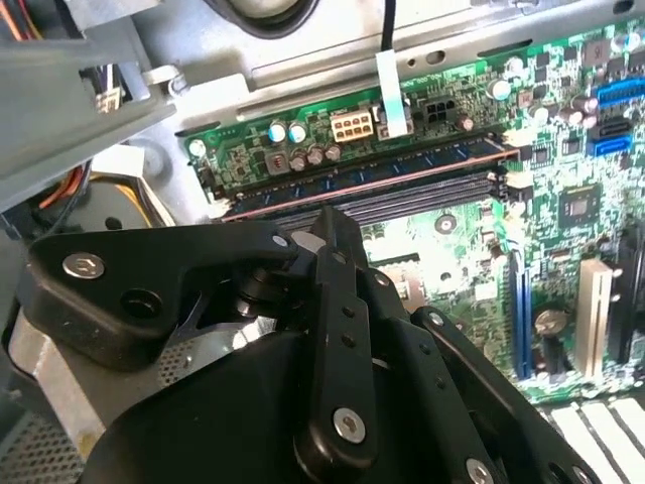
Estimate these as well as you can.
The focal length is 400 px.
(1) Tell me how far into the scene the ram at (374, 167) sits, measured from the camera. I need it in centimetres.
Solution: 18.8
(2) Tell me how far into the scene the point at (612, 72) sits, measured from the camera. I need it in centimetres.
Solution: 18.2
(3) Tell me how far into the scene the point at (206, 156) sits, measured from the camera. I need it in centimetres.
Solution: 20.5
(4) Tell me how far into the scene the point at (174, 20) sits, measured from the camera. I need it in centimetres.
Solution: 18.7
(5) Tell me how far into the scene the point at (74, 26) sits, measured from the camera. I need it in centimetres.
Solution: 16.2
(6) Tell me how far into the scene the point at (351, 228) sits, measured from the camera. I need it in centimetres.
Solution: 14.9
(7) Looking at this photo, would you say the point at (162, 234) is nearer to the camera than the point at (259, 59)? Return a boolean.
Solution: true
(8) Could you tell me how far apart the point at (351, 228) and the point at (612, 72) really are (centimetres)?
Solution: 14.7
